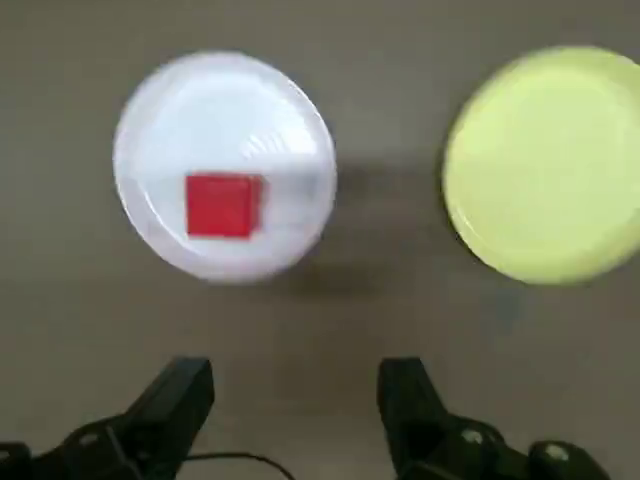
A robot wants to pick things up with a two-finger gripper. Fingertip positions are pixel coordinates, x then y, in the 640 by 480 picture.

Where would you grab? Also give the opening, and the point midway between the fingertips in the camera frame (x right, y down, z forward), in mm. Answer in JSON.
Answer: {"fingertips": [[176, 198], [280, 209]], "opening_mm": 87, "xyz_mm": [-78, -33, 319]}

